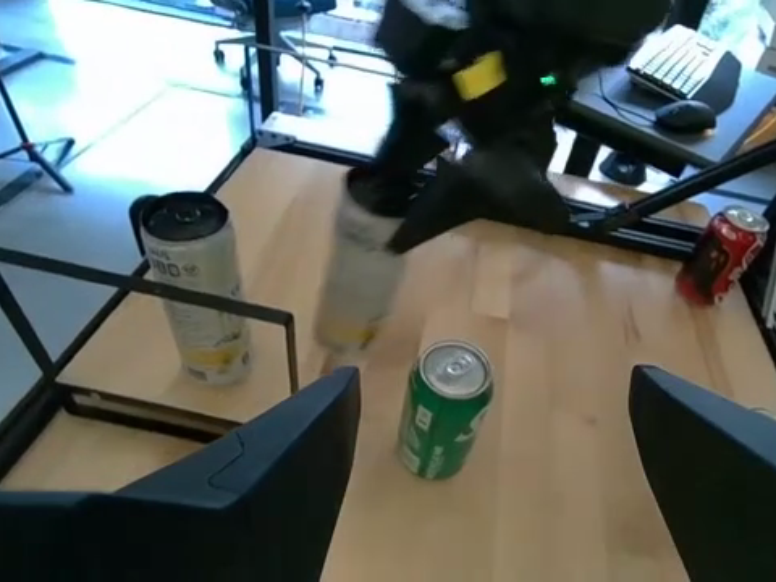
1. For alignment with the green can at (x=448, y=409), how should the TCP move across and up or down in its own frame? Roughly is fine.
1 cm to the left, then 15 cm down
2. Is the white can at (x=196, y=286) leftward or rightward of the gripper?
left
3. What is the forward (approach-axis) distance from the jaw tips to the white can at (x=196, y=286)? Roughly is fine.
approximately 23 cm
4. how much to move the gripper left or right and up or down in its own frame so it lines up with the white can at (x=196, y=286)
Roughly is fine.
17 cm to the left, then 6 cm down
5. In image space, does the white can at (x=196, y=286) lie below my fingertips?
no
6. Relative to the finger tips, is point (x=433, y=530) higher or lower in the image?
lower
